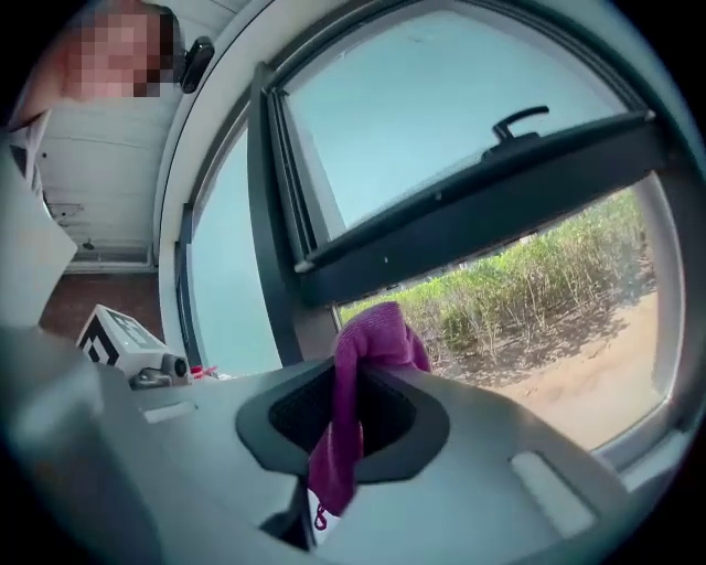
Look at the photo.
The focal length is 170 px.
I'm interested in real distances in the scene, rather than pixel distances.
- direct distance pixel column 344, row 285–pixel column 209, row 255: 1005 millimetres
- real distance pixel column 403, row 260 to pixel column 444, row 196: 106 millimetres
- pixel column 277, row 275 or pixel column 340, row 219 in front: pixel column 277, row 275
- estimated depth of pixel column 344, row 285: 285 millimetres
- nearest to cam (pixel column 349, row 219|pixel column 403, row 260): pixel column 403, row 260
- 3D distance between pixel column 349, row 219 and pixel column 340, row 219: 21 millimetres
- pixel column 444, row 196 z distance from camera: 194 millimetres
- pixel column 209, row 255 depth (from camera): 817 millimetres
